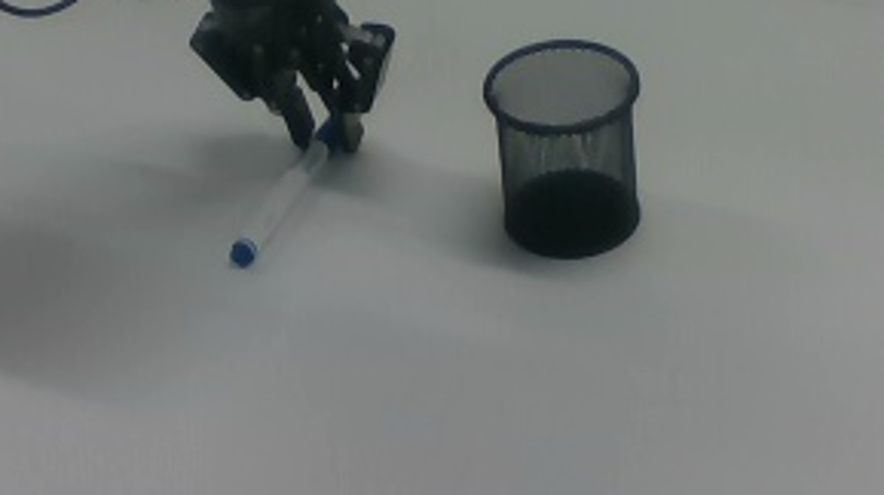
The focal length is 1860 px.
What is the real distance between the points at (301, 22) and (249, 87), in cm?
10.2
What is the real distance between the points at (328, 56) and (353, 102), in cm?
3.8
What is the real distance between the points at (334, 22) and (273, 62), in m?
0.056
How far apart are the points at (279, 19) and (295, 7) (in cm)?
1.2
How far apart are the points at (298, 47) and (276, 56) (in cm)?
2.9
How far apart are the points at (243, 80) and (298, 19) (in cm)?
10.2
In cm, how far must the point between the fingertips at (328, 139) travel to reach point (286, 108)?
4.0
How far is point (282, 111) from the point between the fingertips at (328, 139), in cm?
4.1
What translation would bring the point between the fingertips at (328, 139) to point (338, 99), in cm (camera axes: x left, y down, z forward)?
-0.6, -2.8, -5.4
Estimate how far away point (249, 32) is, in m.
1.102
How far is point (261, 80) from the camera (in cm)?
116.7
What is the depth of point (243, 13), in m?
1.092
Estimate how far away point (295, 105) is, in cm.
120.1
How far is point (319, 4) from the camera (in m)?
1.107
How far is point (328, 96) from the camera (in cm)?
116.1
